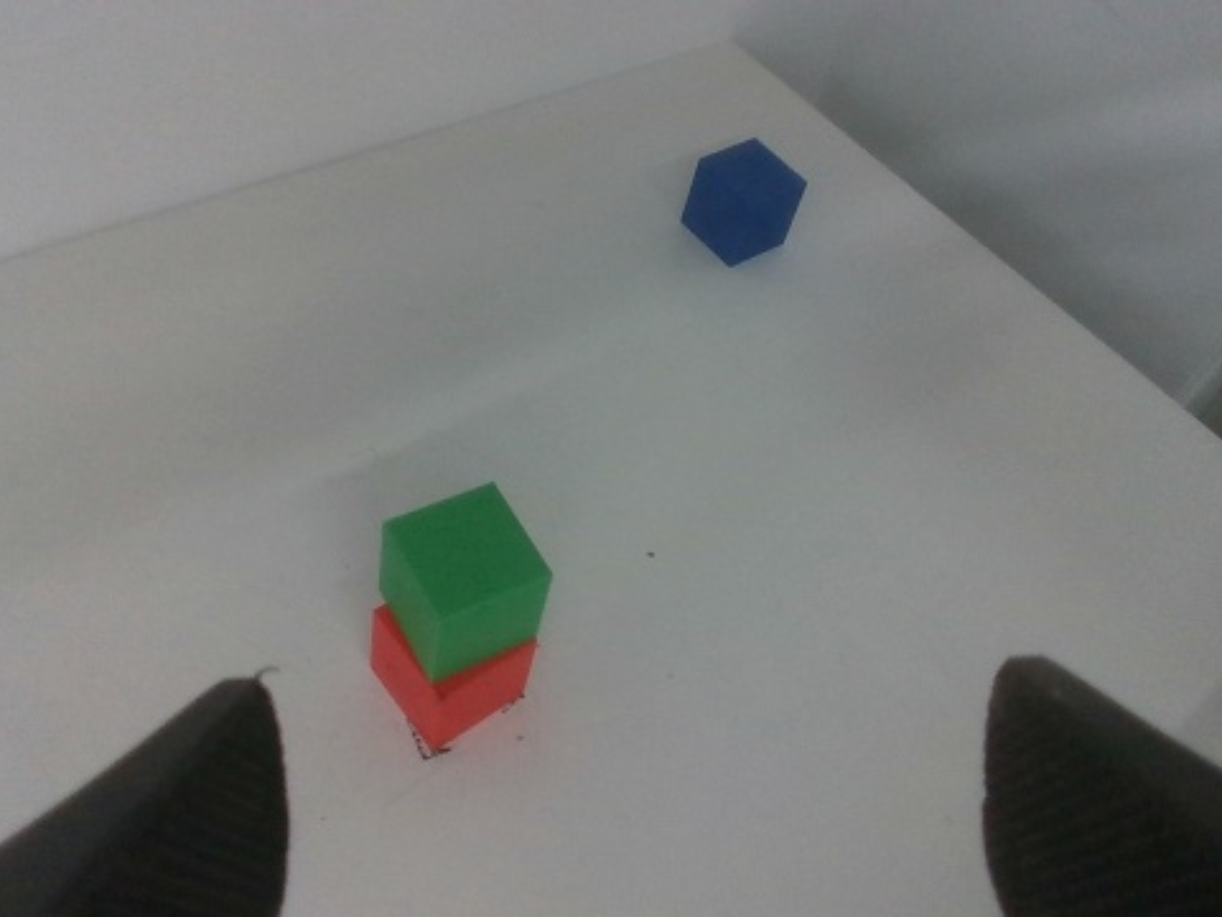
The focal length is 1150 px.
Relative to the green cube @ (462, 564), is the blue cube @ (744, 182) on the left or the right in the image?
right
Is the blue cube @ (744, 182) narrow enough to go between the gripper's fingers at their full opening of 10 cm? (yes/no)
yes
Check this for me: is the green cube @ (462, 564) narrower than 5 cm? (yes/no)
no
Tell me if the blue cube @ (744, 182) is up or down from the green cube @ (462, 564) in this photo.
up
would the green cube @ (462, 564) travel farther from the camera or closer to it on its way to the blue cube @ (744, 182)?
farther
